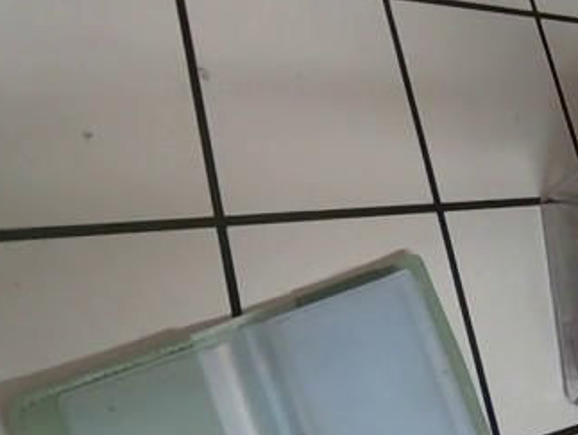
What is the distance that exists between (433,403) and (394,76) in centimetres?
13.7

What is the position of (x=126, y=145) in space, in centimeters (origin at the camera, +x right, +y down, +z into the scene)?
(-5.4, -2.4, 23.4)

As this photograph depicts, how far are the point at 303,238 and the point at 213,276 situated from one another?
3.9 cm

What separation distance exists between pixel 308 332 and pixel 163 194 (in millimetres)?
67

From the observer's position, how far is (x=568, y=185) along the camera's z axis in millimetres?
328

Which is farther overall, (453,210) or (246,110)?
(453,210)

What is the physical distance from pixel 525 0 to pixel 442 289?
174mm

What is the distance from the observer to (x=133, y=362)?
21.1cm

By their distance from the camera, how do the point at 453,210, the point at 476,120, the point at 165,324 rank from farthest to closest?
the point at 476,120 → the point at 453,210 → the point at 165,324

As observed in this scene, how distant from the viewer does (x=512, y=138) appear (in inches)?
12.93

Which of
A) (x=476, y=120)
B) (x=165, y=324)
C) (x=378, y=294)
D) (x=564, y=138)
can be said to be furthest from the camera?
(x=564, y=138)

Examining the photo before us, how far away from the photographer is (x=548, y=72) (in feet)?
1.17

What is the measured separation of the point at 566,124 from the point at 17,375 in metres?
0.28

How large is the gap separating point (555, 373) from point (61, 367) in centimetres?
20.3

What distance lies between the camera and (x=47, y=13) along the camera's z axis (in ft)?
0.77

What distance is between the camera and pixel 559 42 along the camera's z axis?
36.8cm

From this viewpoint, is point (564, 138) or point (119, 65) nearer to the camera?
point (119, 65)

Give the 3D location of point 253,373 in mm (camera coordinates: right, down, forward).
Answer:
(-12, 50, 227)

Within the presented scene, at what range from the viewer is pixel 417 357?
251 millimetres

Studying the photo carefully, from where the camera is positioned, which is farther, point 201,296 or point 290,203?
point 290,203

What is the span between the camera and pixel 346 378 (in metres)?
0.24

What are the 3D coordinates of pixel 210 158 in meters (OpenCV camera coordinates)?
(-0.028, -0.021, 0.248)

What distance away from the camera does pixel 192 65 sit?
0.26 metres
